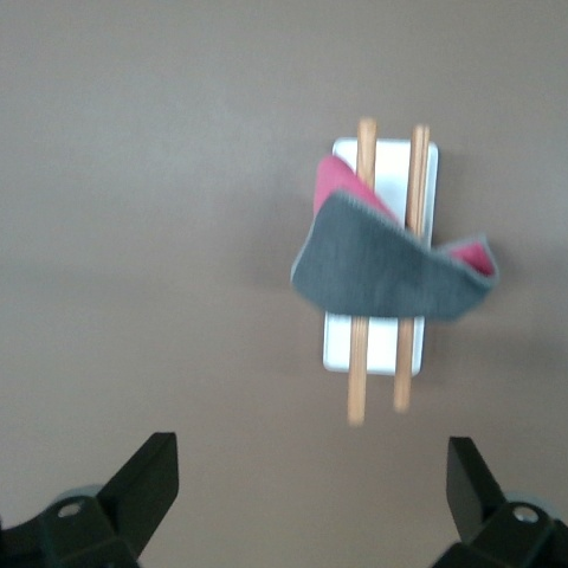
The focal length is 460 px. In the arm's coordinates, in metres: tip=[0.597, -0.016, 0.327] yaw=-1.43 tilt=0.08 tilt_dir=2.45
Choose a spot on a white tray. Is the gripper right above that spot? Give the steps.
White tray: pixel (392, 153)
Where the gripper would land: (351, 302)
Gap right in the image ≈ 0.044 m
Gap up in the image ≈ 0.153 m
Image right, in the arm's axes = (cos(yaw), sin(yaw)) = (cos(-1.43), sin(-1.43)) = (0.140, -0.990)
Image up, in the arm's axes = (-sin(yaw), cos(yaw)) = (0.990, 0.140)
Move = gap right × image right + gap up × image up = 0.044 × (0.140, -0.990) + 0.153 × (0.990, 0.140) = (0.158, -0.022) m
Target = tip + move = (0.597, -0.016) + (0.158, -0.022) = (0.755, -0.038) m
Length of the move = √(0.158² + (-0.022)²) = 0.160 m
Lined up (within 0.02 m)? 0.160 ≥ 0.02, so no
